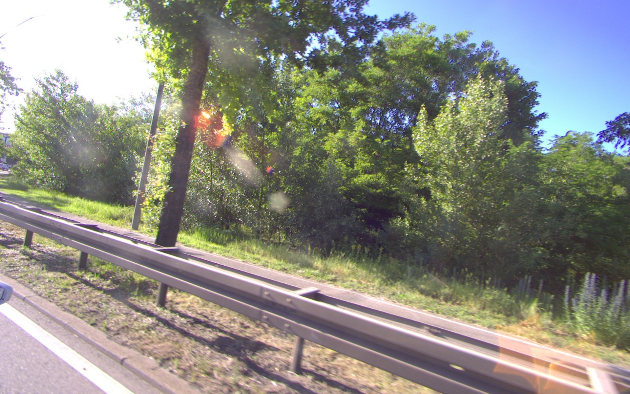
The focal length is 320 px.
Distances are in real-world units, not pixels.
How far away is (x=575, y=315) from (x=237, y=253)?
787 cm

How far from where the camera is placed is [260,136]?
38.2 feet

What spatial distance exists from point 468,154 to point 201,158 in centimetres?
934

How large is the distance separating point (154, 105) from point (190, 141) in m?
8.63

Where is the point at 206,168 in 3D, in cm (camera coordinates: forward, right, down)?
(1252, -424, -137)

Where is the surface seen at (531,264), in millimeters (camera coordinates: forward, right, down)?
(8494, 5639, 1486)

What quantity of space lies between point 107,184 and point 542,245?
24.7 metres

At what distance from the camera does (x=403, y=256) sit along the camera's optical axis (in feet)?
38.8

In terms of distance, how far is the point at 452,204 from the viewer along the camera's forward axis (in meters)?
10.0

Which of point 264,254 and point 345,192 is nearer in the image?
point 264,254

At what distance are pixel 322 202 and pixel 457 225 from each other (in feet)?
13.5

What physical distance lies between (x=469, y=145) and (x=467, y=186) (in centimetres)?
132

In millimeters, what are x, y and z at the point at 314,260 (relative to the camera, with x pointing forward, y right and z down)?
(9380, -58, 1537)

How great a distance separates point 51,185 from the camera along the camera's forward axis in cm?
2055

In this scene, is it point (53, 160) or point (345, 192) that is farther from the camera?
point (53, 160)

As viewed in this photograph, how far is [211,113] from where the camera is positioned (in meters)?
10.6

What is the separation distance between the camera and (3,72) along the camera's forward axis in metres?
10.6

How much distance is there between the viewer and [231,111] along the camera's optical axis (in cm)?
617

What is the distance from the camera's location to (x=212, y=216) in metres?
13.0

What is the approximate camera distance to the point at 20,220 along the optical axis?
5388mm

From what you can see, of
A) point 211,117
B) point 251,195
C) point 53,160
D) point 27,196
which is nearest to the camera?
point 211,117

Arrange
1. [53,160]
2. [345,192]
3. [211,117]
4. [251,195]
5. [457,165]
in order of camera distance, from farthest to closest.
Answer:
1. [53,160]
2. [345,192]
3. [251,195]
4. [211,117]
5. [457,165]

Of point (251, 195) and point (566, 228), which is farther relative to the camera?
point (251, 195)
